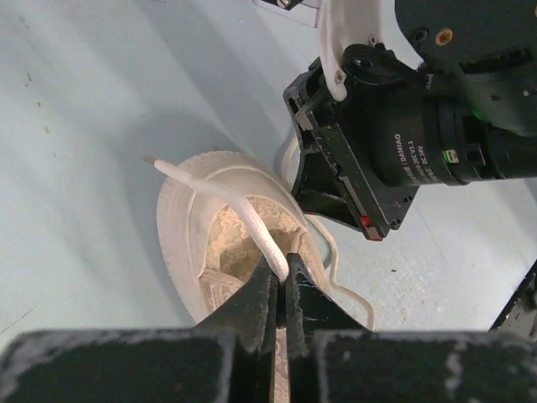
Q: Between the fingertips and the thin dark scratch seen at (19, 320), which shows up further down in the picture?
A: the thin dark scratch seen at (19, 320)
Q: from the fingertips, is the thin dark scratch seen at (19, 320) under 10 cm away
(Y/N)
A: N
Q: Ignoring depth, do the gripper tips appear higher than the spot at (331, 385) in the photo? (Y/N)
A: Y
